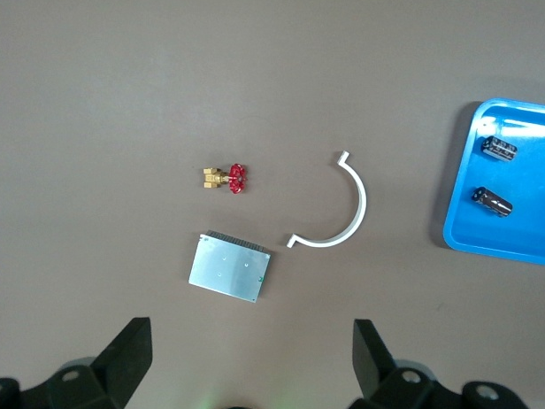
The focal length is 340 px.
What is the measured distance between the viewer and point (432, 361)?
0.68 metres

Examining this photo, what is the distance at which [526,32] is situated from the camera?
56.5cm

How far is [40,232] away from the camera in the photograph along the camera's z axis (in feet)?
2.18

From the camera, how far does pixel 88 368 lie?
109 millimetres

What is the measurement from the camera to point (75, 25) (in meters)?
0.59

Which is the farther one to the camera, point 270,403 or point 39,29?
point 270,403

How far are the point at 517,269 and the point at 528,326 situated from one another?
0.394ft

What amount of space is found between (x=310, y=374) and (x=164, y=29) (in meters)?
0.71

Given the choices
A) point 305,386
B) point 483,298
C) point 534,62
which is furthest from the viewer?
point 305,386

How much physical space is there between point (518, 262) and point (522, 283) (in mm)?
44

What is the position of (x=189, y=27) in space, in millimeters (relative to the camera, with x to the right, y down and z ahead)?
(-142, -304, 587)

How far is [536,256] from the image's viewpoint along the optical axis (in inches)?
23.69

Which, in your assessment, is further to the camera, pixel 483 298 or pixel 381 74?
pixel 483 298

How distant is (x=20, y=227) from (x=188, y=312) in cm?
36.7

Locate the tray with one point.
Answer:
[529, 223]

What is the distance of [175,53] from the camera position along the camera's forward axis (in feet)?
1.96

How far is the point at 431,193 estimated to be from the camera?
618 mm

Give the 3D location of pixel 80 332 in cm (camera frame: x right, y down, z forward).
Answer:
(-39.4, 26.3, 69.7)
